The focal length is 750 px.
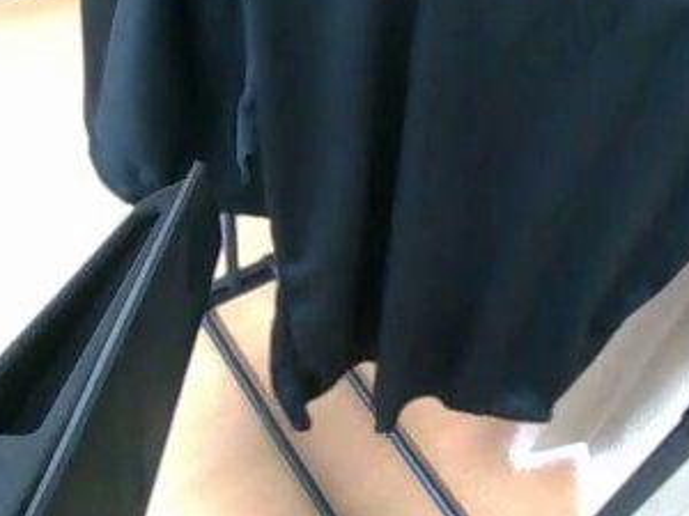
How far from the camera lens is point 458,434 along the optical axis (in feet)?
3.986

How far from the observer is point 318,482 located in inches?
45.50

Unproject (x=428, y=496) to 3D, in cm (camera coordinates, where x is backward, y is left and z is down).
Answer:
(-115.6, -13.2, 37.3)

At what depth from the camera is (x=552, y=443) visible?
1.196 metres

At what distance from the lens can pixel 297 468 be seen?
1.158 meters

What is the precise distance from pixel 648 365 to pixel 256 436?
0.610 meters

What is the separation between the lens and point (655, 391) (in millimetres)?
1008

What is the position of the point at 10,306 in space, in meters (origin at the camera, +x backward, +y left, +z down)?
(-1.288, 0.546, 0.078)

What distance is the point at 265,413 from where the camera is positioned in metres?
1.206

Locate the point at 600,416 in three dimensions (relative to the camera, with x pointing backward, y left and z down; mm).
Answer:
(-1167, -416, 258)

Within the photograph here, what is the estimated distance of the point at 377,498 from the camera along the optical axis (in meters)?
1.149

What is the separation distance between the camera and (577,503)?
3.804 ft

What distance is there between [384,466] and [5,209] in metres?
0.822

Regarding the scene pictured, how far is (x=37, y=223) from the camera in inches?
54.88
